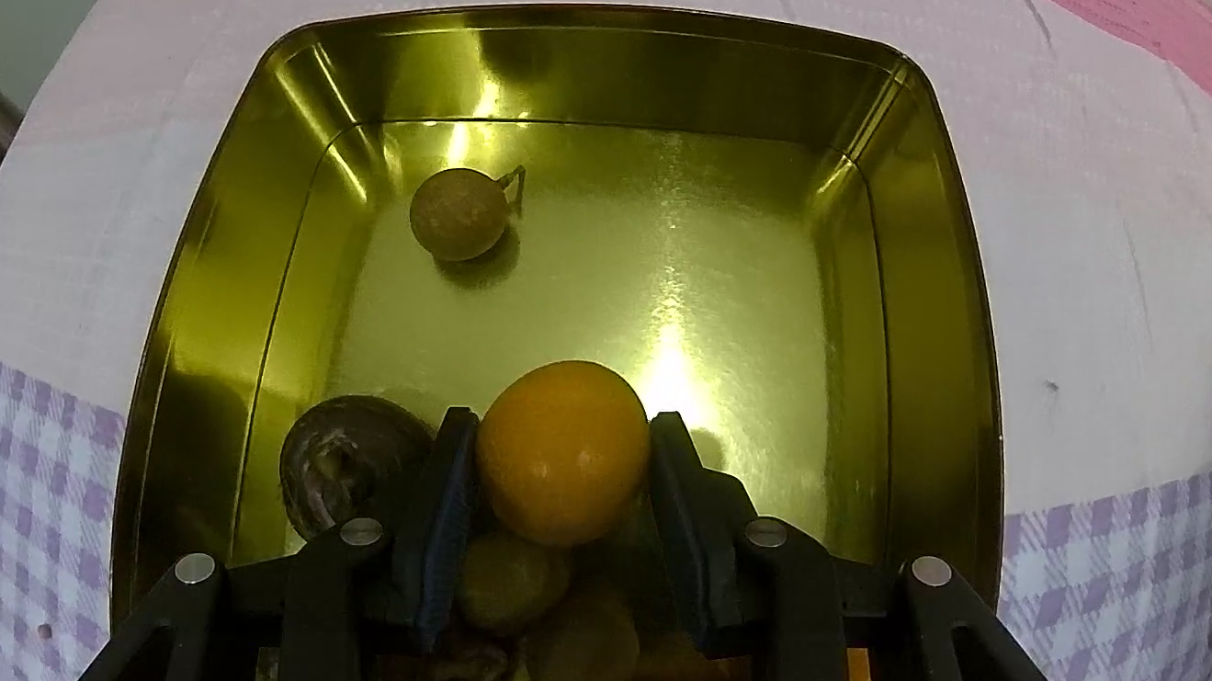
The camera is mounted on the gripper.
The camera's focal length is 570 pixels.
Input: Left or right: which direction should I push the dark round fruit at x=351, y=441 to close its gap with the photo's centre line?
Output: right
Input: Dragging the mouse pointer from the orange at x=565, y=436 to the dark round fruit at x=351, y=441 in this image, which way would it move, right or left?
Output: left
